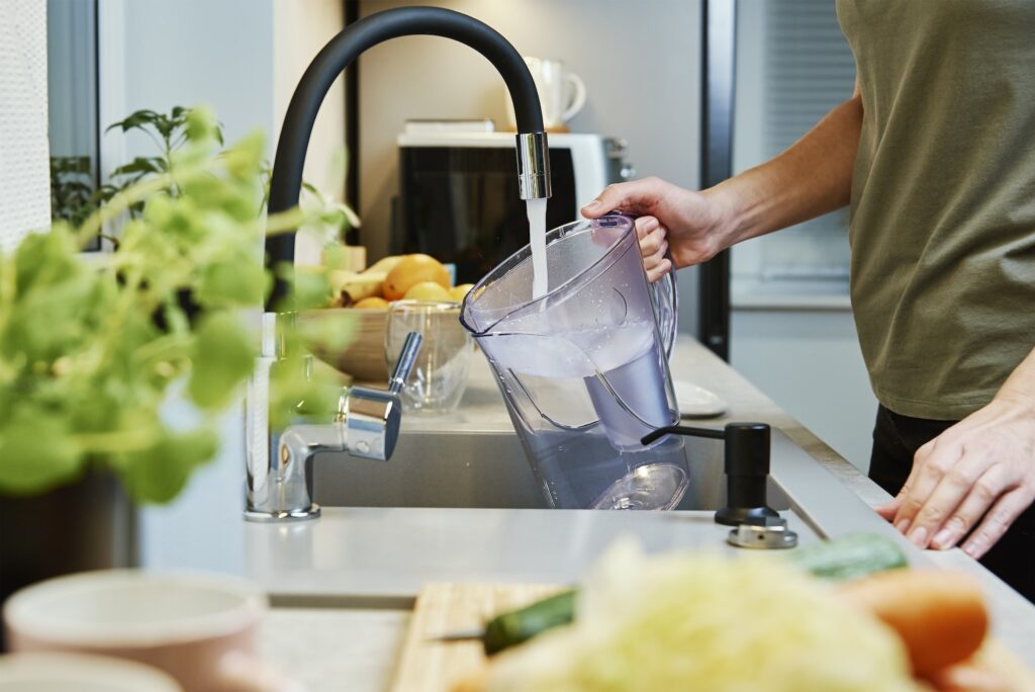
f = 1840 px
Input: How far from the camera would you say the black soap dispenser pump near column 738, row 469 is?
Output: 1.26 m.
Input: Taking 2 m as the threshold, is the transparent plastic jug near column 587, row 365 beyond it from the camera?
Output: No.
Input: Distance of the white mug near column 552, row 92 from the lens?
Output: 2.97 m.
